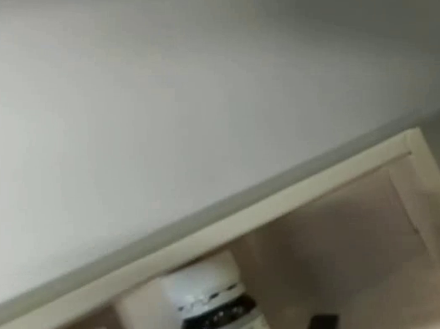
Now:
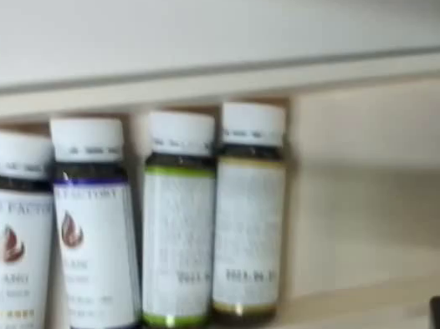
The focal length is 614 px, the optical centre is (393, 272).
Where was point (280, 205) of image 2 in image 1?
out of view
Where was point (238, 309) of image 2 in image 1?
out of view
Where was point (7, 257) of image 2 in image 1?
out of view
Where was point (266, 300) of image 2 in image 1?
out of view
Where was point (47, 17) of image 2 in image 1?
out of view
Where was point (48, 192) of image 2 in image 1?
out of view
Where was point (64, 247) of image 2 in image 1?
out of view
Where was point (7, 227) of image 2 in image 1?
out of view
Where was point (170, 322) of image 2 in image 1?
out of view
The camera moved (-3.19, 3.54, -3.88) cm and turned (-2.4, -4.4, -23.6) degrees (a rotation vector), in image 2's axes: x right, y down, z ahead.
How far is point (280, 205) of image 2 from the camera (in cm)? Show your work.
Same point in image 1: out of view, so can't triangulate
Depth ≈ 23.0 cm
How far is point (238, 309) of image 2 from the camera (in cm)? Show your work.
Same point in image 1: out of view, so can't triangulate
Depth ≈ 23.1 cm
